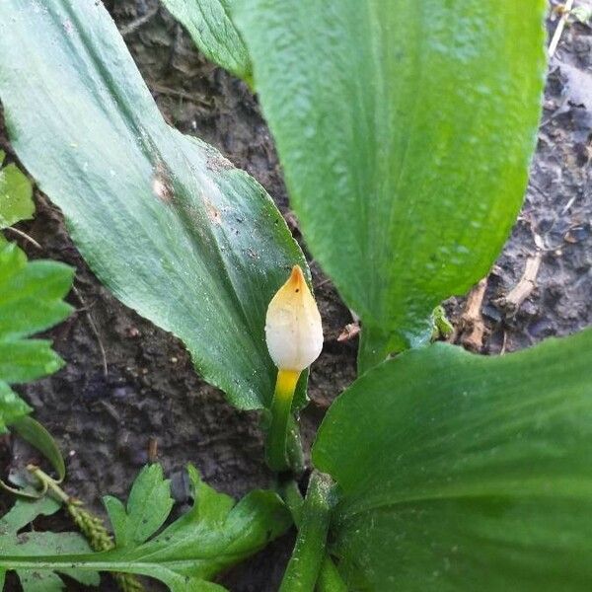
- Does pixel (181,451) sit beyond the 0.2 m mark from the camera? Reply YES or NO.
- YES
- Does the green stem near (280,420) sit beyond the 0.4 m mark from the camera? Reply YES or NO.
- NO
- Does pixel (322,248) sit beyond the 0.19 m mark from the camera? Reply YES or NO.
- YES
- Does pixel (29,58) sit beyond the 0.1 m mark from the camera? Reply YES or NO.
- YES
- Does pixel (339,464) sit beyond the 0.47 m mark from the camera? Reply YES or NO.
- NO
